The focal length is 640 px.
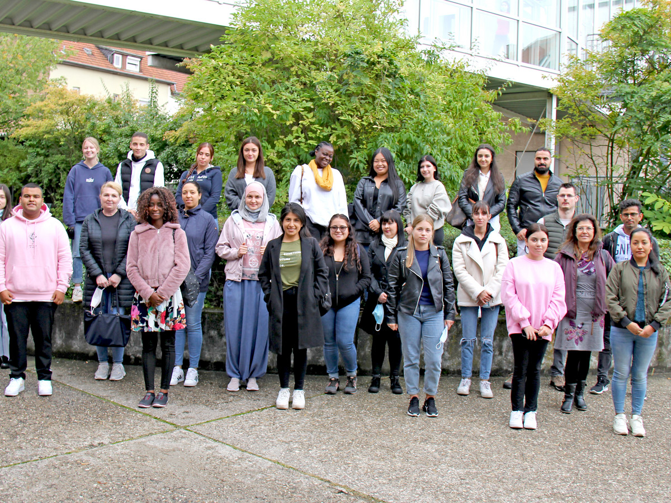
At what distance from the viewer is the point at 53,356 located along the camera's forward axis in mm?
7241

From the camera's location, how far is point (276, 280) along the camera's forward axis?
5.64 meters

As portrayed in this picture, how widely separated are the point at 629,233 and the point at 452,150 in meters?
2.69

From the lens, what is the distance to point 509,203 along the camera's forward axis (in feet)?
23.6

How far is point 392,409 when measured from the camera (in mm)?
5651

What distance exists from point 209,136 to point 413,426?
202 inches

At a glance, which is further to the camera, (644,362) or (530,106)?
(530,106)

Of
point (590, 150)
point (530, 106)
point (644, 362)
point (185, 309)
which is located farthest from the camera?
point (530, 106)

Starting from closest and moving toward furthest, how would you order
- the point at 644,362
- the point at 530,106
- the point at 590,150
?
the point at 644,362
the point at 590,150
the point at 530,106

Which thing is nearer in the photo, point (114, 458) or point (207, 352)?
point (114, 458)

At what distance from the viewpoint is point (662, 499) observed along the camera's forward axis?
394cm

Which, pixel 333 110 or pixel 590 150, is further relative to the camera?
pixel 590 150

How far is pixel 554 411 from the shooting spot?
575cm

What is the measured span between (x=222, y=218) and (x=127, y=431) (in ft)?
13.6

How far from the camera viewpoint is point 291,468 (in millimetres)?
4192

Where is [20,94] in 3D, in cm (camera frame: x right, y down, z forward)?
(-1251, -624, 2527)

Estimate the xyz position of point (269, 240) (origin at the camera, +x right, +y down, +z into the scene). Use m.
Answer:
(-0.61, -0.10, 5.97)

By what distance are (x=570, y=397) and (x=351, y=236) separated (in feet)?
8.11

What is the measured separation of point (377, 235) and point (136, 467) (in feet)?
11.2

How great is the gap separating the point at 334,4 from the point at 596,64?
5.20m

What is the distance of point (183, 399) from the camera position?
573 cm

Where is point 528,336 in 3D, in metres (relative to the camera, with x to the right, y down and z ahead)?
(1.57, 0.69, 5.23)

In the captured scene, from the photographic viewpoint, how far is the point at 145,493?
371 centimetres
